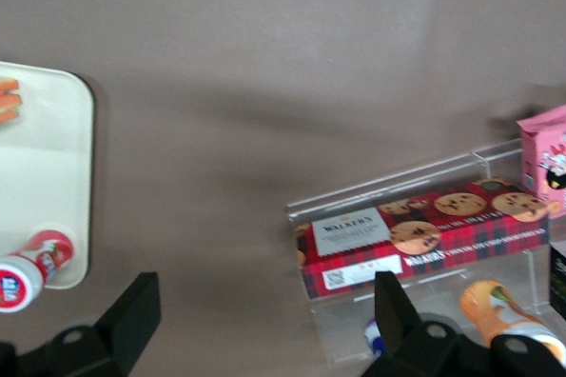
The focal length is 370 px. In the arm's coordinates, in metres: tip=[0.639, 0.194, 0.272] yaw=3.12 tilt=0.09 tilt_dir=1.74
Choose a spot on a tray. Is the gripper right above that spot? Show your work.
Tray: pixel (33, 168)
Spot straight below the gripper: (281, 142)
Gap right in the image ≈ -0.290 m
Gap up in the image ≈ -0.021 m
Image right, in the arm's axes = (cos(yaw), sin(yaw)) = (cos(3.12), sin(3.12)) = (-1.000, 0.022)
Image up, in the arm's axes = (-sin(yaw), cos(yaw)) = (-0.022, -1.000)
Move = gap right * image right + gap up * image up = -0.290 * (-1.000, 0.022) + (-0.021) * (-0.022, -1.000) = (0.290, 0.015) m
Goal = tip + move = (0.639, 0.194) + (0.290, 0.015) = (0.929, 0.209) m
Distance to move = sqrt(0.290^2 + 0.015^2) = 0.290 m
Lined up (within 0.02 m)? 0.290 >= 0.02, so no
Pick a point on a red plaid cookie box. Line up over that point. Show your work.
Red plaid cookie box: pixel (422, 234)
Spot straight below the gripper: (281, 142)
Gap right in the image ≈ 0.132 m
Gap up in the image ≈ -0.070 m
Image right, in the arm's axes = (cos(yaw), sin(yaw)) = (cos(3.12), sin(3.12)) = (-1.000, 0.022)
Image up, in the arm's axes = (-sin(yaw), cos(yaw)) = (-0.022, -1.000)
Move = gap right * image right + gap up * image up = 0.132 * (-1.000, 0.022) + (-0.070) * (-0.022, -1.000) = (-0.130, 0.073) m
Goal = tip + move = (0.639, 0.194) + (-0.130, 0.073) = (0.509, 0.267) m
Distance to move = sqrt((-0.130)^2 + 0.073^2) = 0.149 m
Lined up before the move (within 0.02 m)? 0.149 >= 0.02, so no
